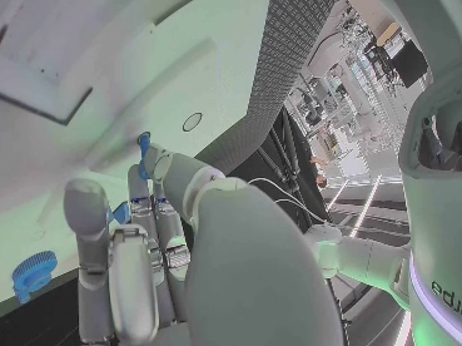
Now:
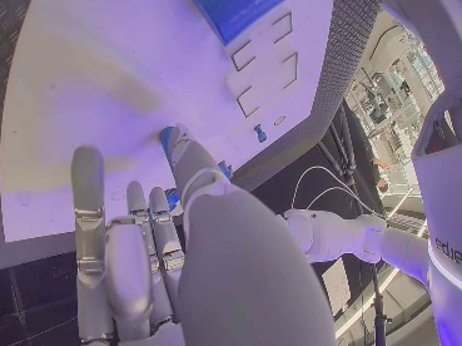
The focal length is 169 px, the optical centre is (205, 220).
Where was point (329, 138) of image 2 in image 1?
[270, 144]
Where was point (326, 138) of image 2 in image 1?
[266, 144]
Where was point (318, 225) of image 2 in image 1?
hidden
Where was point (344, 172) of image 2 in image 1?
[288, 178]
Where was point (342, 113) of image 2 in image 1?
[284, 115]
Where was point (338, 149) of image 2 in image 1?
[280, 155]
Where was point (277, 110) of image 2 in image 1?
[185, 104]
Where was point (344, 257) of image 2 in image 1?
hidden
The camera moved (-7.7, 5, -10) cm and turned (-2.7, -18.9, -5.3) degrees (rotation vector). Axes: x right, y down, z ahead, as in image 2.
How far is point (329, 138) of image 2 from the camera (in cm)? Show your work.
In image 1: (270, 144)
Lens distortion: too large to triangulate
Estimated depth: about 65.2 cm
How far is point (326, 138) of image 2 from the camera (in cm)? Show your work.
In image 1: (266, 144)
Lens distortion: too large to triangulate
Estimated depth: about 65.1 cm
